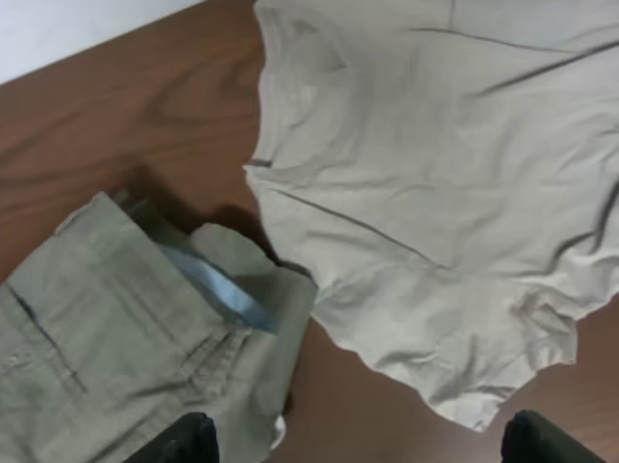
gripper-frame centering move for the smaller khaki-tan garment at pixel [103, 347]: Left by 19.0 centimetres, then down by 16.5 centimetres
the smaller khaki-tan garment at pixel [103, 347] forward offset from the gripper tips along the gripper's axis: 24.9 centimetres
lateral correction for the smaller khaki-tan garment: Left
